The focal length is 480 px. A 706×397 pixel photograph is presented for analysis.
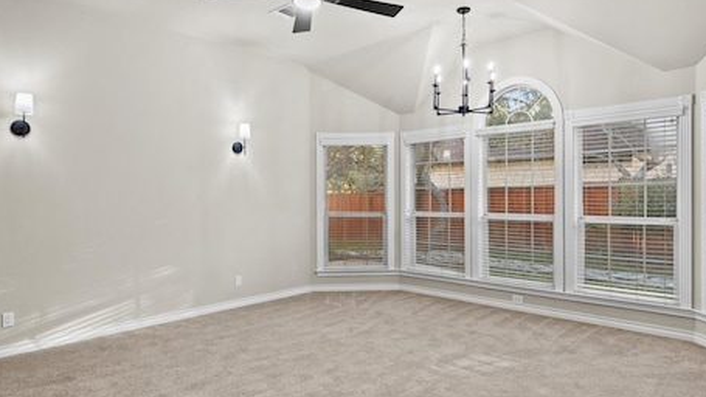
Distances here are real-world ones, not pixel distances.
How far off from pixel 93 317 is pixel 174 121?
6.85 feet

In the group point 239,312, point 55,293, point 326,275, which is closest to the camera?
point 55,293

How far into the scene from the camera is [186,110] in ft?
17.3

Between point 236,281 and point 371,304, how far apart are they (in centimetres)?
162

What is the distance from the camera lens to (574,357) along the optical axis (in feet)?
12.5

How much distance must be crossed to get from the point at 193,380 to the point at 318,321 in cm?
170

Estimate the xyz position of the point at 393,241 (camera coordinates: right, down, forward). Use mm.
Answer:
(556, 583, 6506)

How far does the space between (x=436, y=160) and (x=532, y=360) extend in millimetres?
3080

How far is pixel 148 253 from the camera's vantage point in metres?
4.97

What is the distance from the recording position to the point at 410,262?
6469mm

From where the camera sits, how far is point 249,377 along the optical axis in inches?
136

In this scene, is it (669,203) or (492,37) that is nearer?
(669,203)

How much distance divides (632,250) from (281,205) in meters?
3.96

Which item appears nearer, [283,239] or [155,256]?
[155,256]

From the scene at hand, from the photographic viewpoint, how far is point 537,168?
17.3 feet

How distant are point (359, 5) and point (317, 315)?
10.8 ft

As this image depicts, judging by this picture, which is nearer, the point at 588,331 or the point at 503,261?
the point at 588,331

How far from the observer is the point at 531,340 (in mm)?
4262

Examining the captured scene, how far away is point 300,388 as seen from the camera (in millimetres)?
3240

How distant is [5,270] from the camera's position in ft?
13.3

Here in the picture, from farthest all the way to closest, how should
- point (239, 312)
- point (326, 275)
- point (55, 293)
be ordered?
point (326, 275) → point (239, 312) → point (55, 293)

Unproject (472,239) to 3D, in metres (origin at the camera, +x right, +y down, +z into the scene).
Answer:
(1.45, 0.50, 5.79)

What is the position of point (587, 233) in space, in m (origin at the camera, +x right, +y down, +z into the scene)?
(2.44, 0.37, 4.94)
